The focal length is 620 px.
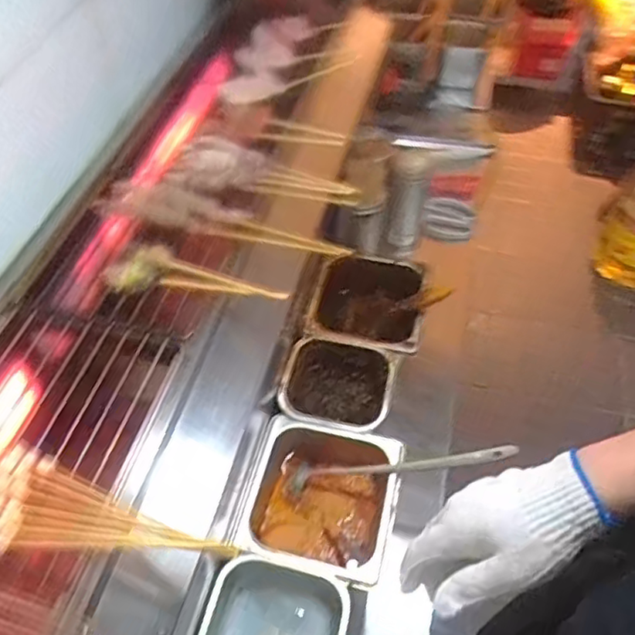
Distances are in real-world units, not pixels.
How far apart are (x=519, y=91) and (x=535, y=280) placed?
1.061 metres

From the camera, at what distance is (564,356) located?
1.787m

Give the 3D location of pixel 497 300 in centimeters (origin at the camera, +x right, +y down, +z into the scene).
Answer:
(51.3, -4.9, 177.6)

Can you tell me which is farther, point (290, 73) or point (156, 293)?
point (290, 73)

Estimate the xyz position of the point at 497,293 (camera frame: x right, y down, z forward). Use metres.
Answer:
(0.515, -0.066, 1.778)

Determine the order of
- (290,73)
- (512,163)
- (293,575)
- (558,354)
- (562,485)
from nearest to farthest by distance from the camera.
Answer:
(562,485), (293,575), (290,73), (558,354), (512,163)

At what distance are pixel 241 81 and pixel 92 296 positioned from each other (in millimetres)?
447

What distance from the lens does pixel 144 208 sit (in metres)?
0.720

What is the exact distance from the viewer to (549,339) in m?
1.792

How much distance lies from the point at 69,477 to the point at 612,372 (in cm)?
164.1

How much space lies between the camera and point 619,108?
7.136 feet

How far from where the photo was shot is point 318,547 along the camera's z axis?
27.09 inches

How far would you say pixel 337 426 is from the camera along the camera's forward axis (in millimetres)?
727

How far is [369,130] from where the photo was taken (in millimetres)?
1201

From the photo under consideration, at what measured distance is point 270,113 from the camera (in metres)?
0.896

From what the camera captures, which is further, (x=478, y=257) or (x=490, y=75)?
(x=490, y=75)

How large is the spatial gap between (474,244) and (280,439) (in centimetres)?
127.2

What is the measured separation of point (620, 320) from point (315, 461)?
4.703 ft

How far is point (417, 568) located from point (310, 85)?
732 mm

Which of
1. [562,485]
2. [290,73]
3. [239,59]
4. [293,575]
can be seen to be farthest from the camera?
[239,59]

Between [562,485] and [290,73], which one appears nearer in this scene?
[562,485]

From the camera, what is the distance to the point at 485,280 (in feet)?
5.819

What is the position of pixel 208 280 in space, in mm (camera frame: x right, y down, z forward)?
(-117, -40, 660)
